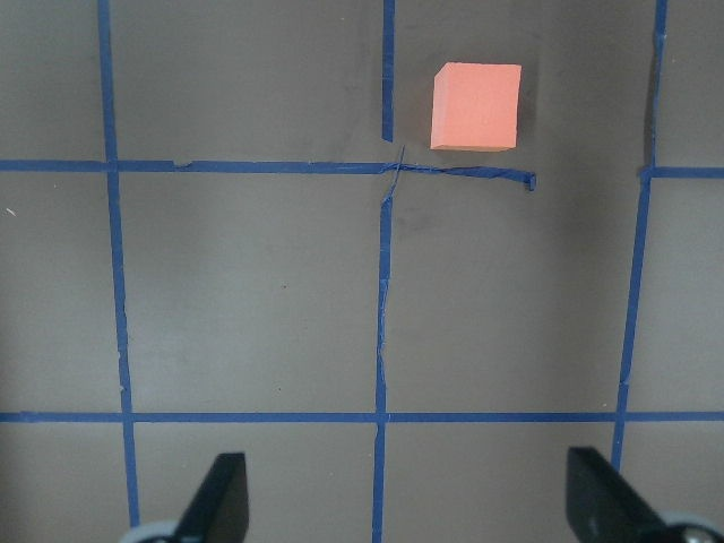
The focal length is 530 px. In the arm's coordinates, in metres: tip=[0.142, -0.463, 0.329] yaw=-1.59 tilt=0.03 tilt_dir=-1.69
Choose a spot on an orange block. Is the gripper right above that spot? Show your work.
Orange block: at (476, 95)
Where the gripper would land: (368, 297)
Error right in the image ~ 0.084 m
Error up in the image ~ 0.165 m
Image right, in the arm's axes = (cos(yaw), sin(yaw)) = (cos(-1.59), sin(-1.59)) = (-0.019, -1.000)
Image up, in the arm's axes = (-sin(yaw), cos(yaw)) = (1.000, -0.019)
Move = error right * image right + error up * image up = 0.084 * (-0.019, -1.000) + 0.165 * (1.000, -0.019) = (0.163, -0.087) m
New position = tip + move = (0.142, -0.463) + (0.163, -0.087) = (0.305, -0.550) m
Distance to move = sqrt(0.163**2 + (-0.087)**2) = 0.185 m
Lined up (within 0.02 m)? 0.185 >= 0.02, so no
